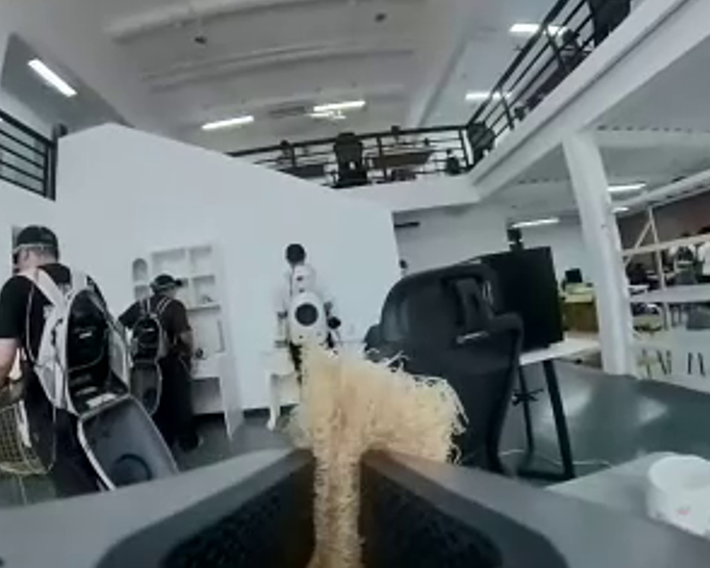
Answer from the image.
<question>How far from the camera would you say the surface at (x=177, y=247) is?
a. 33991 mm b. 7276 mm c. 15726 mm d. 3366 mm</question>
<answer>d</answer>
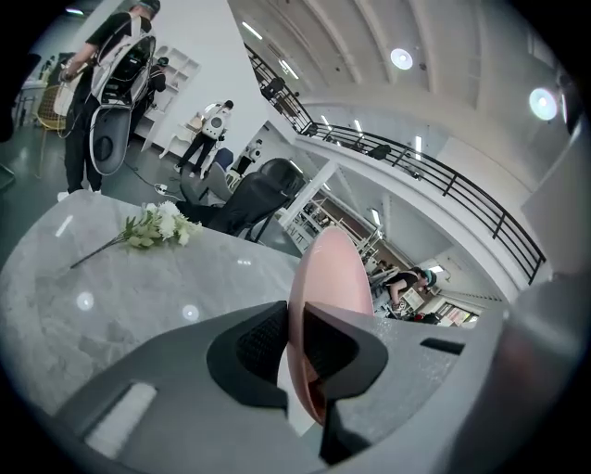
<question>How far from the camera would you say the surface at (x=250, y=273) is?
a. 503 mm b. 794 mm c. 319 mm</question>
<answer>a</answer>
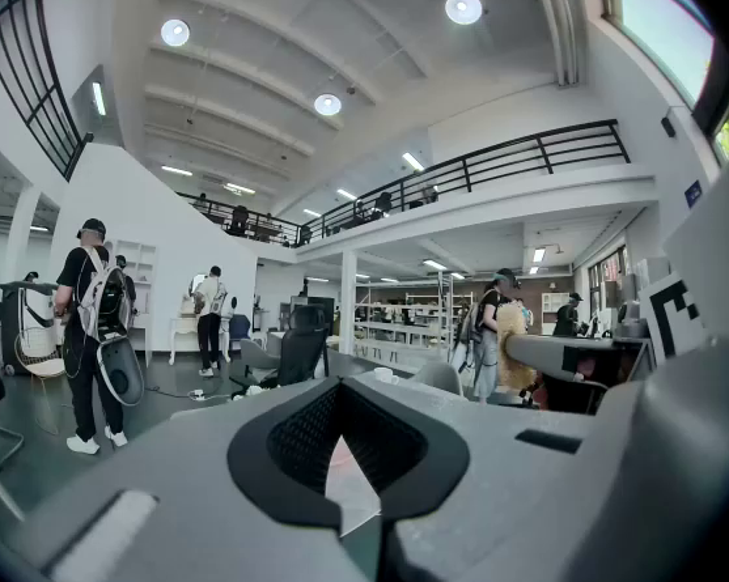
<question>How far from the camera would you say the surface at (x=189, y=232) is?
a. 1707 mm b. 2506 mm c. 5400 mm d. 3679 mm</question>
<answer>b</answer>
